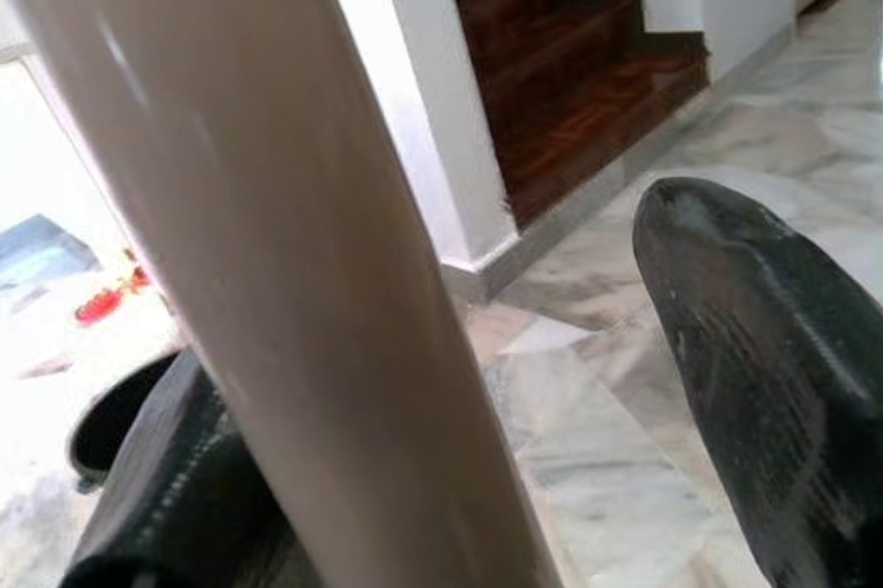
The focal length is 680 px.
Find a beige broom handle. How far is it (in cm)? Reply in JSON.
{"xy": [241, 272], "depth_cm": 6.1}
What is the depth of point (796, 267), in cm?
6.7
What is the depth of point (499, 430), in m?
0.077
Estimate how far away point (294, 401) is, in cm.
6.5
